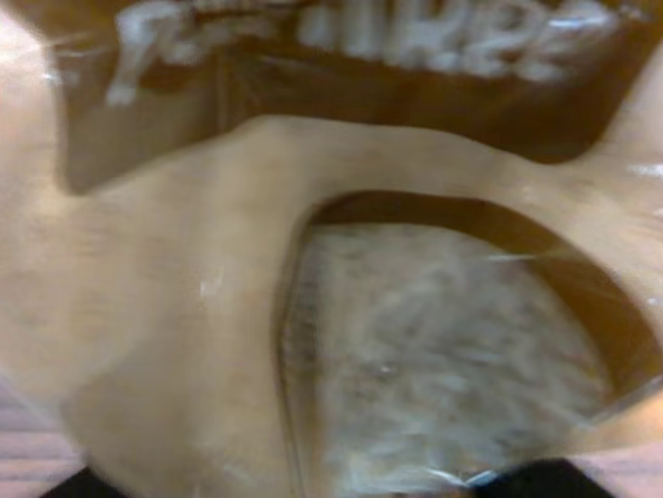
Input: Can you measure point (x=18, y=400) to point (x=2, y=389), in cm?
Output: 0.4
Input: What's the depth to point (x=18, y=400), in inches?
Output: 3.7
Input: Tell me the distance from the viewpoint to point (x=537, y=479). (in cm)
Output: 5.7
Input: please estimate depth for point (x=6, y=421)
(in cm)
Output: 9.7
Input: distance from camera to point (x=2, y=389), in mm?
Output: 93
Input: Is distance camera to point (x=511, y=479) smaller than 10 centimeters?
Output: Yes.
